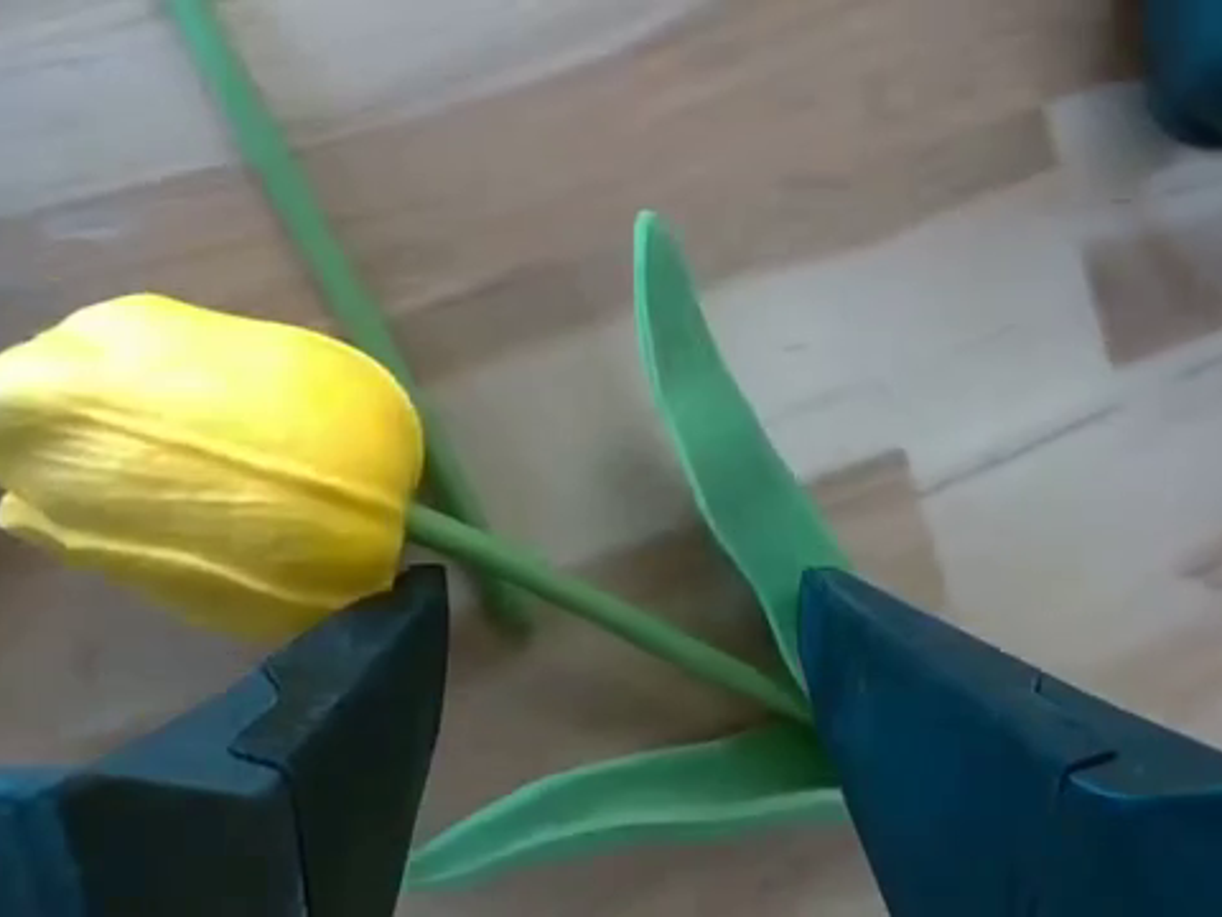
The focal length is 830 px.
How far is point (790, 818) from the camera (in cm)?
12.6
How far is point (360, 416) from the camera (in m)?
0.091
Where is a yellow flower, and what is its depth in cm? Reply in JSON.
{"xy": [192, 436], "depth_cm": 8.5}
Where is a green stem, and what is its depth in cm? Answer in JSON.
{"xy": [436, 531], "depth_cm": 10.4}
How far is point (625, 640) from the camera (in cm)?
12.3
